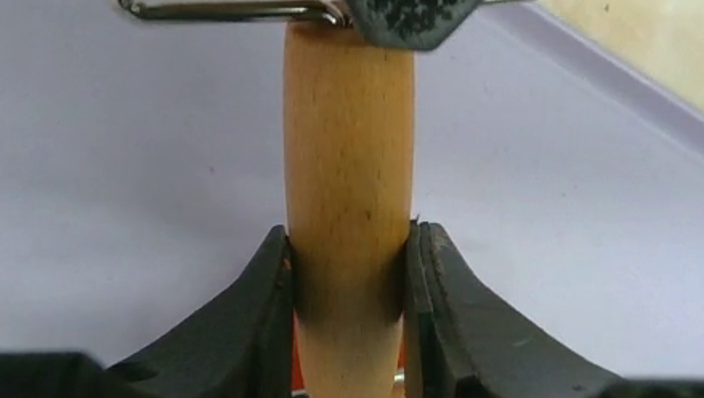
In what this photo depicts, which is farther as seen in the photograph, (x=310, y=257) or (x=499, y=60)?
(x=499, y=60)

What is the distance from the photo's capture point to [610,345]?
221 millimetres

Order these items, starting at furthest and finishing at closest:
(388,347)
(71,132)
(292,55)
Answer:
(71,132) → (388,347) → (292,55)

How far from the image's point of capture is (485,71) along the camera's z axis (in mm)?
217

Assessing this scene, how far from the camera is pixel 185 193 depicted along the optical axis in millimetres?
207

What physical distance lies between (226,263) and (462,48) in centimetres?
9.9

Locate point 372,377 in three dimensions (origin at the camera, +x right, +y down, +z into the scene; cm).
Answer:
(0.4, 3.6, 14.4)

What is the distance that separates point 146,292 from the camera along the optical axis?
20.6cm

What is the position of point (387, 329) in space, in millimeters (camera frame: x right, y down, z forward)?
(7, 26, 139)

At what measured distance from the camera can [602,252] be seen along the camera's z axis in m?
0.221

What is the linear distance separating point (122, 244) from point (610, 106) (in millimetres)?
158

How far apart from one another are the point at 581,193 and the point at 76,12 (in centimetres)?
16.5

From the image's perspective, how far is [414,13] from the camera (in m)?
0.088

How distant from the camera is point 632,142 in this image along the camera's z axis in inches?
8.79

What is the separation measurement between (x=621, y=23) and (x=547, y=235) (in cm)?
7.4

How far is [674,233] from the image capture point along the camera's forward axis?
22.4 centimetres

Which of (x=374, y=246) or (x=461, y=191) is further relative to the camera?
(x=461, y=191)

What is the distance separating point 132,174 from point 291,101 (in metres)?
0.108

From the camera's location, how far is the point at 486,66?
217mm

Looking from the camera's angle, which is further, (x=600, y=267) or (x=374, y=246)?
(x=600, y=267)

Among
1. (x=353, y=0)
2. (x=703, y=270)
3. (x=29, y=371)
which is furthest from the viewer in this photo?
(x=703, y=270)

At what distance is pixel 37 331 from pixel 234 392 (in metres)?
0.156

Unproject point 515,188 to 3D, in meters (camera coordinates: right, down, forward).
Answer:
(0.052, -0.003, 0.218)
